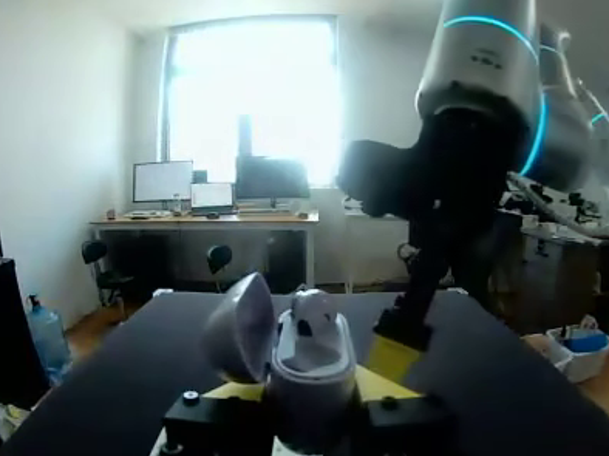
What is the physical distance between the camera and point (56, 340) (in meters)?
1.26

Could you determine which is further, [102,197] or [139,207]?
[139,207]

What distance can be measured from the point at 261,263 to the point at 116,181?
1.48 metres

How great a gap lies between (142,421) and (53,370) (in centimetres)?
157.5

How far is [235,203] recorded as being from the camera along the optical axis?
2490 millimetres

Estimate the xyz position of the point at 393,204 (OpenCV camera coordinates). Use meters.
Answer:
(0.059, -0.016, 0.211)

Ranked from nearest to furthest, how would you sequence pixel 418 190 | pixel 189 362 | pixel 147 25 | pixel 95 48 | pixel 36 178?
pixel 418 190, pixel 189 362, pixel 36 178, pixel 95 48, pixel 147 25

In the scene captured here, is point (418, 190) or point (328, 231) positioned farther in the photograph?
point (328, 231)

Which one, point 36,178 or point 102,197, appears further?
point 102,197

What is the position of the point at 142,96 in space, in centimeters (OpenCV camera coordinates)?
(-153.0, -126.5, 264.4)

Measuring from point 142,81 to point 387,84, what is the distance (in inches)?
89.38

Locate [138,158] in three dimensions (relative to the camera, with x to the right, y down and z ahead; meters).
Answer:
(-1.560, -0.670, 2.734)

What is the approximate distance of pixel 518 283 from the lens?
5.610ft

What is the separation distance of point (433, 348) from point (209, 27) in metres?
3.18

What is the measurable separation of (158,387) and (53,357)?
4.985 ft

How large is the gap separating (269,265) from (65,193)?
5.366ft

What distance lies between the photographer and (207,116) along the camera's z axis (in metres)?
2.72

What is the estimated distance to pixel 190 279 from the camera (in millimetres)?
2599

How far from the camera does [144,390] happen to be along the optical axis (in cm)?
32.5

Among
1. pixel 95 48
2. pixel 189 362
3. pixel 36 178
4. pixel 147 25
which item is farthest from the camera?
pixel 147 25

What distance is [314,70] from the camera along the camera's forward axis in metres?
2.62

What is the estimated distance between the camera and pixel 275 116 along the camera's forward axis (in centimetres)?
270.3

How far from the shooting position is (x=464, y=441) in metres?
0.24
